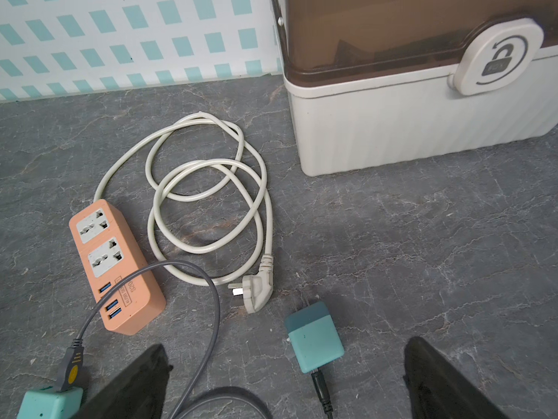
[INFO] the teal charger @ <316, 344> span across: 41 millimetres
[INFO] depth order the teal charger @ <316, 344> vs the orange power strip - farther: the orange power strip
